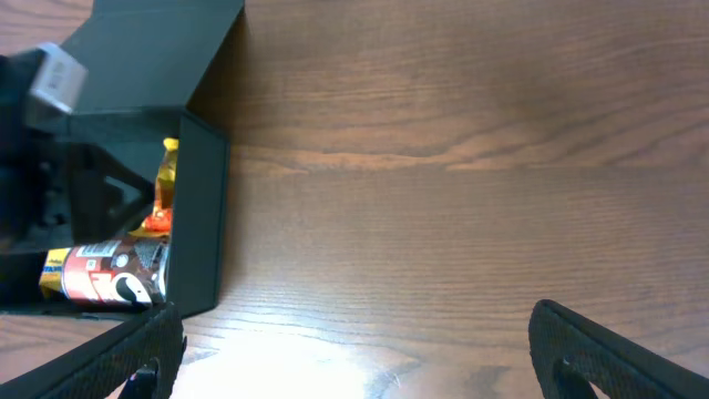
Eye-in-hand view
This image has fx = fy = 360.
Question: The gripper needs to line up with the box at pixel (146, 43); what side-to-side move does that take? Tell me briefly.
Answer: 221 mm left to line up with the box.

Question: Based on the wrist camera, what up or down move of the end effector aligns it with the box? Tell me briefly.
Answer: Around 63 mm up, I think.

Question: Could you estimate how far the box is from the camera? Answer in a sentence.
Answer: I'd say 381 mm.

